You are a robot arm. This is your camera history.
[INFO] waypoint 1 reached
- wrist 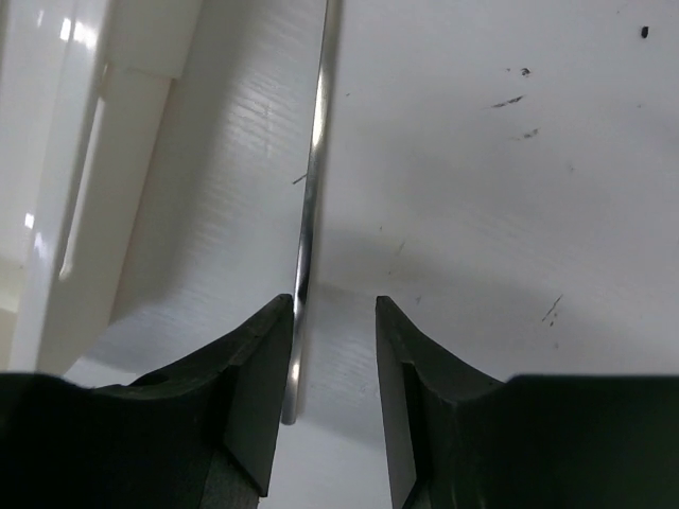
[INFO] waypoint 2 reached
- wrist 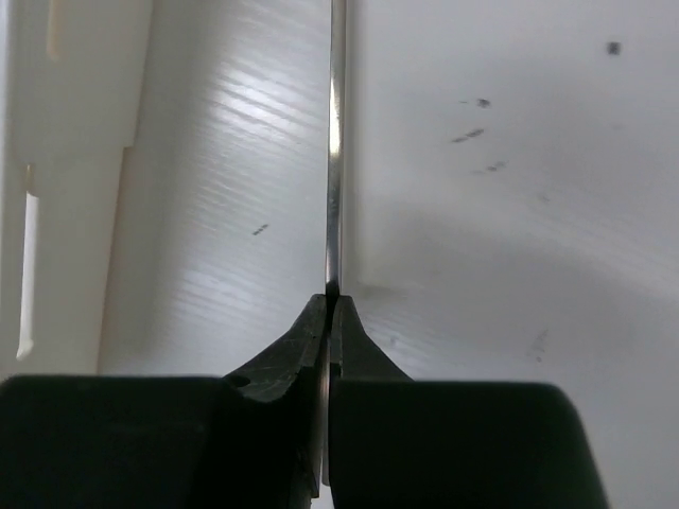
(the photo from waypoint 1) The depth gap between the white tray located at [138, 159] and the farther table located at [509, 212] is 0.026 metres.
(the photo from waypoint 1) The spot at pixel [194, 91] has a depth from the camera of 0.144 metres.
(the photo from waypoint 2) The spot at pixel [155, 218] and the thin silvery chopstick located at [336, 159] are 0.071 metres apart.
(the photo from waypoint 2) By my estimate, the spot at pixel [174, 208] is 0.152 metres from the camera.
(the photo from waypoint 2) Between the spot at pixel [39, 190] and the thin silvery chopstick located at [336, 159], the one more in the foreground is the spot at pixel [39, 190].
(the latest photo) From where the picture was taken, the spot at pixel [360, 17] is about 0.131 metres away.
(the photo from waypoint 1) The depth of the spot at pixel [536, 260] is 0.166 metres.
